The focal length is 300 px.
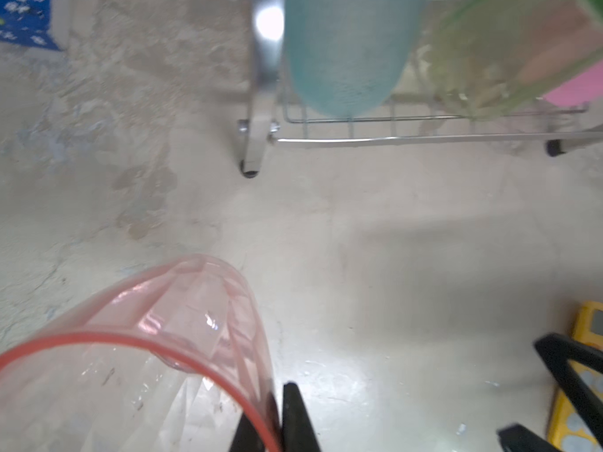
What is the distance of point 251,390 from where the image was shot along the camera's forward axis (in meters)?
0.11

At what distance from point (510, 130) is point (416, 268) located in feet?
0.54

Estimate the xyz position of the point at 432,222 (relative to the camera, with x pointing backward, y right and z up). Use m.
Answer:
(-0.289, 0.120, 0.003)

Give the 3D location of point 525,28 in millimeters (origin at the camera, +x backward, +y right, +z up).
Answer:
(-177, 121, 101)

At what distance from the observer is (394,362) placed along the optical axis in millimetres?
271

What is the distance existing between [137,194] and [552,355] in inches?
11.46

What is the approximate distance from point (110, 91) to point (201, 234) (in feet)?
0.41

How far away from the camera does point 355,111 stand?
0.658 ft

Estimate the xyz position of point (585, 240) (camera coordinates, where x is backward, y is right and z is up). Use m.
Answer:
(-0.334, 0.288, -0.014)

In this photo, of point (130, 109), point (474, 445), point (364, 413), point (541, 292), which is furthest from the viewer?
point (541, 292)

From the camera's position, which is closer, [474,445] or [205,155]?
[205,155]

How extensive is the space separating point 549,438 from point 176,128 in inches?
17.02

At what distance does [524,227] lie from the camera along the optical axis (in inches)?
12.41

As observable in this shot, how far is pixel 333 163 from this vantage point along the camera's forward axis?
0.27m

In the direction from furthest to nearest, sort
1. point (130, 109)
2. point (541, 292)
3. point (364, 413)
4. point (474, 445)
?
1. point (541, 292)
2. point (474, 445)
3. point (364, 413)
4. point (130, 109)

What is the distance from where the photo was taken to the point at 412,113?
0.29m

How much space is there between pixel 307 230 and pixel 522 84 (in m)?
0.17

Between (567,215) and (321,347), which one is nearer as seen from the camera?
(321,347)

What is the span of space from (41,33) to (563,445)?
0.54 meters

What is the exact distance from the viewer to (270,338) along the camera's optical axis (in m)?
0.24

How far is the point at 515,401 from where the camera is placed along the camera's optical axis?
301 millimetres

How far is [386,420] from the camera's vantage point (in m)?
0.27
